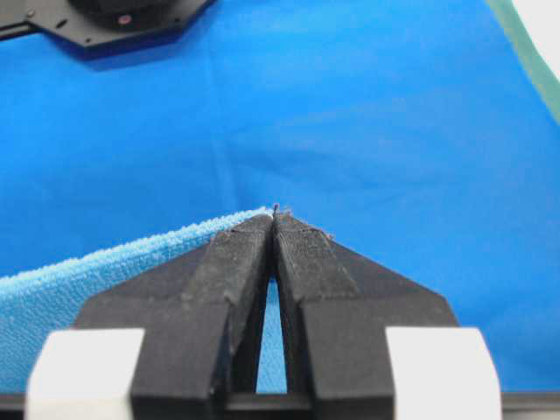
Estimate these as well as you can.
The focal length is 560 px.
[request] depth from camera for the surface at (434, 278)
I need it in millimeters. Digits only.
[reply] 312
[request] Depth to the surface at (217, 144), please. I need it in millimeters. Digits only.
[reply] 367
[request] From the surface at (122, 101), how far is the surface at (217, 144) in millimeters? Digits only.
[reply] 80
